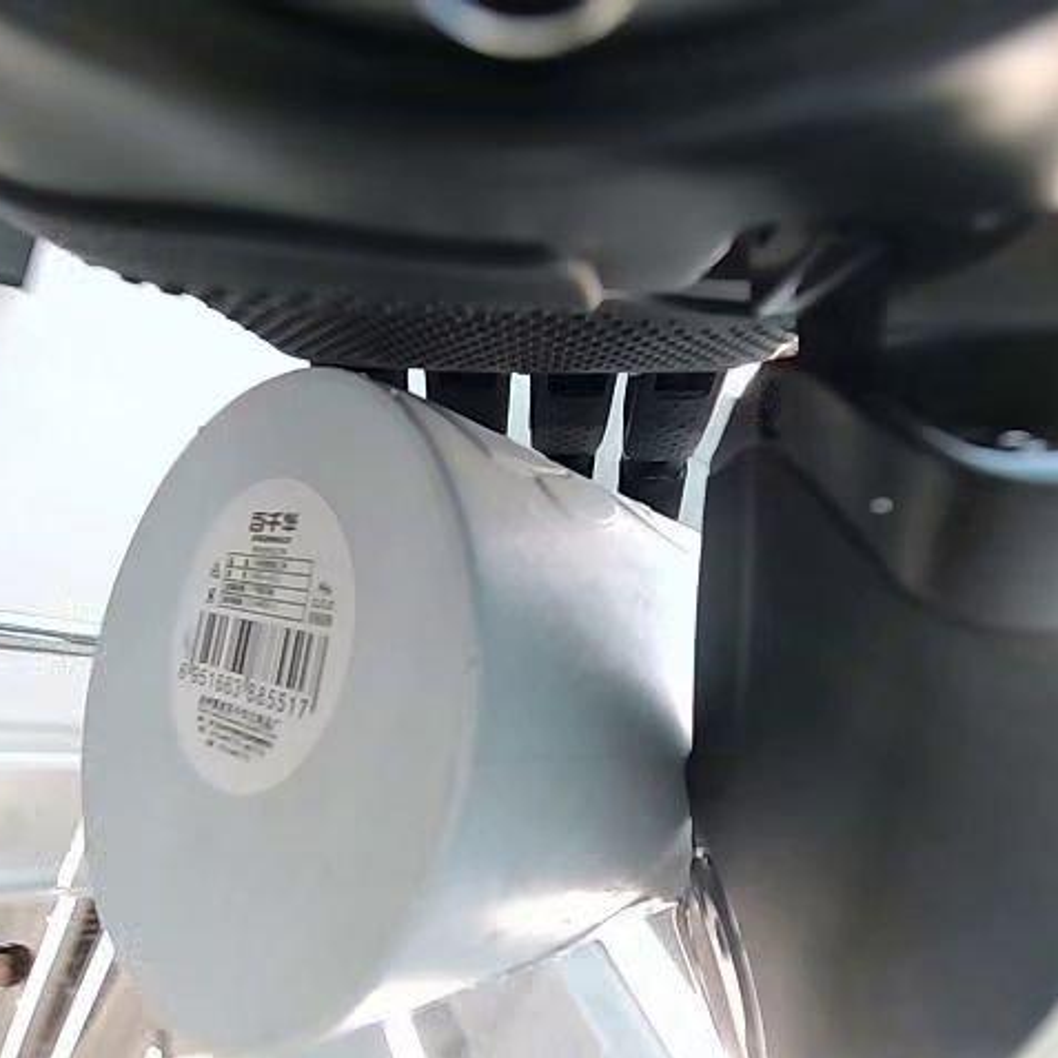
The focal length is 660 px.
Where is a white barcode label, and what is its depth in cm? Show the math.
Pixel: (267, 622)
Edges: (259, 791), (268, 483)
Span in the image = sqrt((268 - 259)**2 + (791 - 483)**2) = 308 px
Actual span ~ 3.3 cm
Depth = focal length * actual span / span in the image = 660 * 3.3 / 308 = 7.1 cm
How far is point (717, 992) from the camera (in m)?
0.065
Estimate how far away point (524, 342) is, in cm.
7.3
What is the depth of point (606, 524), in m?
0.078
